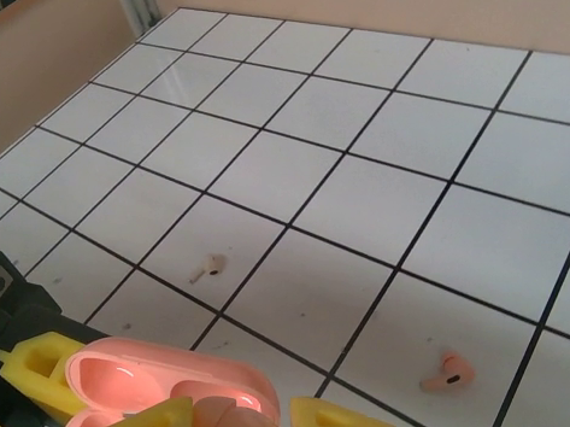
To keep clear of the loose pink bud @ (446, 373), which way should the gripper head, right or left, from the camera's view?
left
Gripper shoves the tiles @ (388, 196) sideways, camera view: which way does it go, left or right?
right
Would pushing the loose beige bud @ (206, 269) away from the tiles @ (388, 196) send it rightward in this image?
no
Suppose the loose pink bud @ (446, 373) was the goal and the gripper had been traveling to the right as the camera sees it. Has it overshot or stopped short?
stopped short
